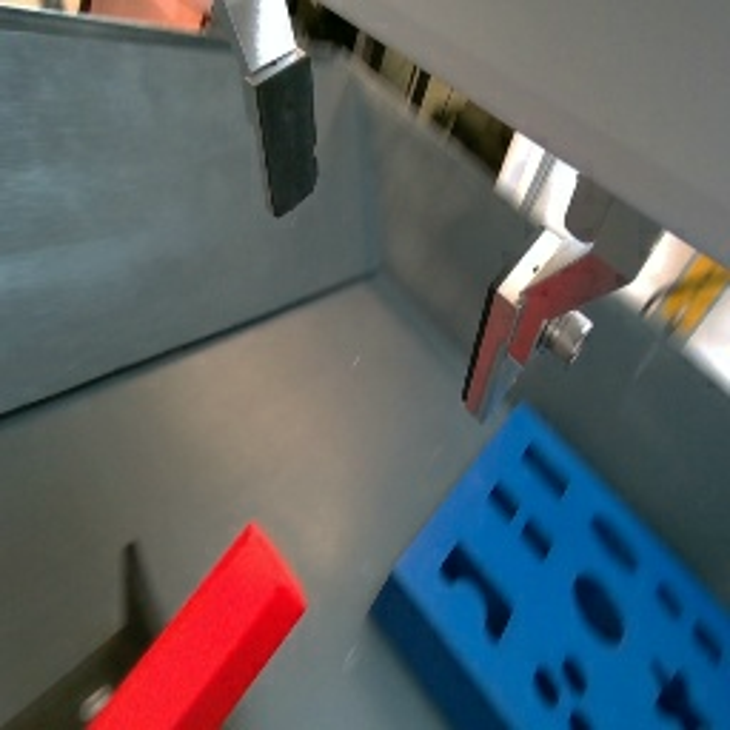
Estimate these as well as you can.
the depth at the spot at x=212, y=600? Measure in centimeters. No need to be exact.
19 centimeters
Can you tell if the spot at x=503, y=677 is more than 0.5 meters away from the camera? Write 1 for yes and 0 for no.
0
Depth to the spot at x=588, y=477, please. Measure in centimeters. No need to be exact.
42 centimeters
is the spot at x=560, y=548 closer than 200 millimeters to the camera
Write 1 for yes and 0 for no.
0
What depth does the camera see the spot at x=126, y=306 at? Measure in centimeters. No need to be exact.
37 centimeters
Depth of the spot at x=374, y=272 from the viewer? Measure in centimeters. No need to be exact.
60 centimeters
